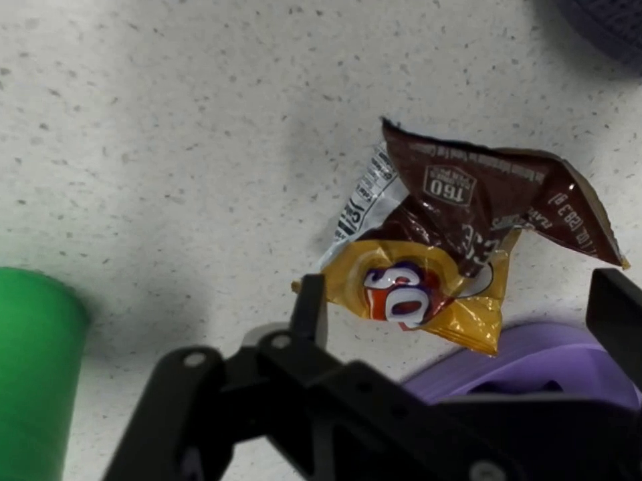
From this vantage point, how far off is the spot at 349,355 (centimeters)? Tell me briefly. Roughly 27.2 cm.
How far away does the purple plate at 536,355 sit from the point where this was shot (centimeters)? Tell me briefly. About 24.7 cm from the camera.
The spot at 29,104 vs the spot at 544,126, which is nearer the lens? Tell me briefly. It looks like the spot at 29,104 is nearer.
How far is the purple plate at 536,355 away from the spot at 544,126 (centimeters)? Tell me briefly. About 11.9 cm apart.
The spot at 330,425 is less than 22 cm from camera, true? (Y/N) Y
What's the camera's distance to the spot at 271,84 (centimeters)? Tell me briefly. The camera is 17.9 cm from the spot at 271,84.
